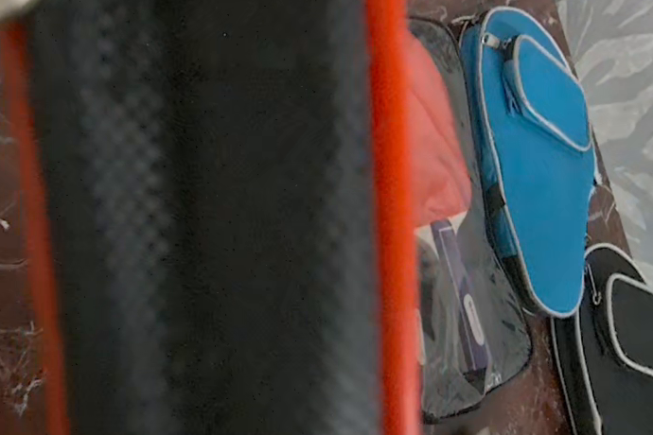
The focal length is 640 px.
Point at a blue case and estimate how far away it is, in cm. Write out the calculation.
Pixel: (534, 142)
Edge pixels: (515, 9), (558, 317)
Span in the image = sqrt((558 - 515)**2 + (317 - 9)**2) = 311 px
Physical span ~ 27.8 cm
Depth = focal length * physical span / span in the image = 640 * 27.8 / 311 = 57.2 cm
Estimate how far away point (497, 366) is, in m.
0.466
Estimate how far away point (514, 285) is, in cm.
53.8
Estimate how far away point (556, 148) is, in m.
0.609
